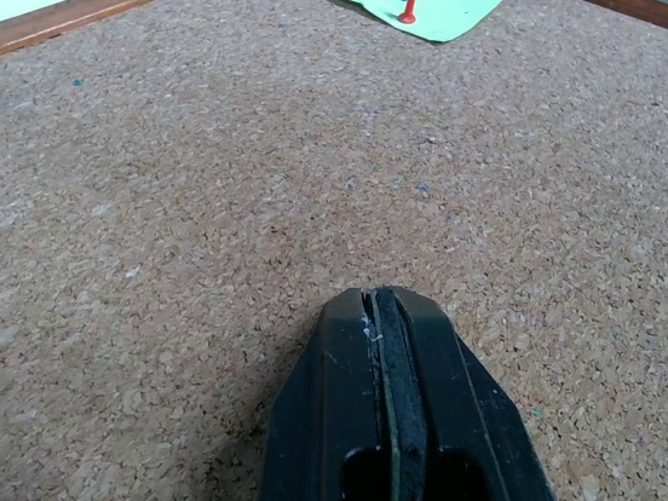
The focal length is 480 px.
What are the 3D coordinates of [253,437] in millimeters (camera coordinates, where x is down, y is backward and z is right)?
(35, -87, -15)

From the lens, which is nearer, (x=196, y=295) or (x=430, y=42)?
(x=196, y=295)

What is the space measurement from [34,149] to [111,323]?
0.235 ft

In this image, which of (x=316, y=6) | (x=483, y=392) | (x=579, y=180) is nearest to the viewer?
(x=483, y=392)

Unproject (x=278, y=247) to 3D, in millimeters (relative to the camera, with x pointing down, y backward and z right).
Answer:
(-1, -117, -14)

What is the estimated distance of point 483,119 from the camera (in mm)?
157

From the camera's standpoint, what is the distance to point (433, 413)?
61 millimetres

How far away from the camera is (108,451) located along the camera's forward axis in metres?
0.085

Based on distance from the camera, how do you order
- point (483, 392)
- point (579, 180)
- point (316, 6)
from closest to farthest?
point (483, 392) < point (579, 180) < point (316, 6)

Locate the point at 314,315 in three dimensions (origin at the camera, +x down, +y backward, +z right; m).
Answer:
(0.015, -0.105, -0.004)

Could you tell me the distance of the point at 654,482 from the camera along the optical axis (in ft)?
0.286

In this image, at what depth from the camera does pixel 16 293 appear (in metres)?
0.106

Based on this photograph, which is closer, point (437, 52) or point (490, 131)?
point (490, 131)

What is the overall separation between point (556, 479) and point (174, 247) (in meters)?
0.096

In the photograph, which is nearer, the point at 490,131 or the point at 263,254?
the point at 263,254

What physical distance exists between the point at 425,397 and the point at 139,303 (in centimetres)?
7.0

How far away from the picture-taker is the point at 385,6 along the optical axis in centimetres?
20.5

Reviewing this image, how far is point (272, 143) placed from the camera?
0.144 meters

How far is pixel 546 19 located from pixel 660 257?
0.434ft

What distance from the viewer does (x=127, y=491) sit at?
8.1 centimetres

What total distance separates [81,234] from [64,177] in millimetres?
24

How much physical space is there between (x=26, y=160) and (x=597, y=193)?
6.50 inches

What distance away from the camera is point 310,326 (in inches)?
4.07
